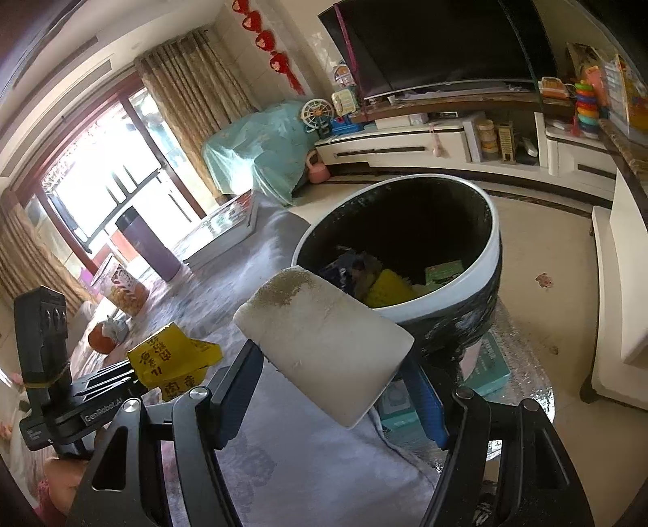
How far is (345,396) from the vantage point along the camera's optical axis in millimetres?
81

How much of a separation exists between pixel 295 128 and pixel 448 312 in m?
1.774

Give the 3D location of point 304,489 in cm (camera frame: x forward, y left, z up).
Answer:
(10.9, 1.4, -12.7)

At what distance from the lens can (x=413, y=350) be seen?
0.094 meters

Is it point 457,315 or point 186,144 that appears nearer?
point 457,315

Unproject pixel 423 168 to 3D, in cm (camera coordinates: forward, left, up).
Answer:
(115.8, -50.1, 57.5)

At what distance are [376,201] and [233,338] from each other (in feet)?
0.691

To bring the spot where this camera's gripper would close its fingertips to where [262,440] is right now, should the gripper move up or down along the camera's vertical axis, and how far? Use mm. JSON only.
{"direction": "down", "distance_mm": 75}

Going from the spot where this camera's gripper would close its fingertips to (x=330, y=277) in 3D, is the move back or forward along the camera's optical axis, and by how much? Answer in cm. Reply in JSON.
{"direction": "forward", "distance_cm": 10.0}

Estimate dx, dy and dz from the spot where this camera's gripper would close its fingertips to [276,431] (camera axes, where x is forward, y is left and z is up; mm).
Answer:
(14, 36, -67)

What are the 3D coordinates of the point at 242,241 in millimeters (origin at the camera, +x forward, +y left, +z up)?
(390, 140, 59)

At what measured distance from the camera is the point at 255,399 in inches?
6.63

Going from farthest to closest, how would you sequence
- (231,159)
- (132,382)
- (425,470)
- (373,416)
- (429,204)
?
(231,159)
(429,204)
(373,416)
(425,470)
(132,382)

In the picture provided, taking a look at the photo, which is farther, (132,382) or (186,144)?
(186,144)

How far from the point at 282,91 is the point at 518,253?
210.4 centimetres

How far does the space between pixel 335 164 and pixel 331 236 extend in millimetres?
1552

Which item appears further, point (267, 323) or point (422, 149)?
point (422, 149)

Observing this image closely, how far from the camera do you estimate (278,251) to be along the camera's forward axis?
30.6 centimetres

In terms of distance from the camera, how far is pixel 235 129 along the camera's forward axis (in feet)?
5.847

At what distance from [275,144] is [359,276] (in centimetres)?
162.7

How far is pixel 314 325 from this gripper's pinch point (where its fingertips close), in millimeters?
38

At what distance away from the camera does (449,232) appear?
0.833 ft

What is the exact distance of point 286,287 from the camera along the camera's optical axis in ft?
0.365

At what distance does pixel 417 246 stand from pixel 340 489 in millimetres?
262

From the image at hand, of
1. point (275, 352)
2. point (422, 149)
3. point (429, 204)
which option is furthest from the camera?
point (422, 149)

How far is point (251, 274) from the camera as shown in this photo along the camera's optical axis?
292 millimetres

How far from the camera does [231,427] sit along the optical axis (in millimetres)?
69
